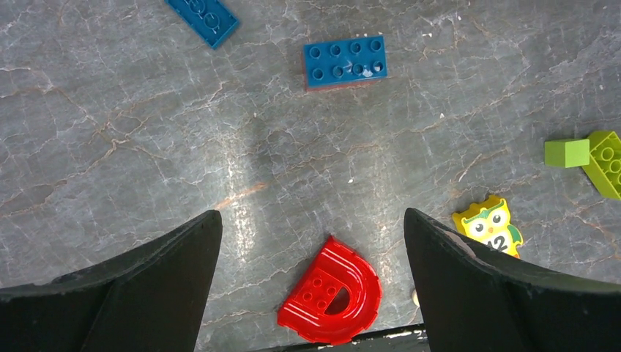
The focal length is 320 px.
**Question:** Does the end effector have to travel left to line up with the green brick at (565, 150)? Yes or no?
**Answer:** No.

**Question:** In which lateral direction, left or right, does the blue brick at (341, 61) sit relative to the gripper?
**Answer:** Right.

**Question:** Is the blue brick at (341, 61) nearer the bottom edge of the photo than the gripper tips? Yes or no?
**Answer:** No.

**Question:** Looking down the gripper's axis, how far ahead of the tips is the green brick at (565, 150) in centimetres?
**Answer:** 12.3 cm.

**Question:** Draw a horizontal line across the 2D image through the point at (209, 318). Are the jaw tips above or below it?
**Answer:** Above.

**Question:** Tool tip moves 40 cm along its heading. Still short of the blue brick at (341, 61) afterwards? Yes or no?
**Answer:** No.

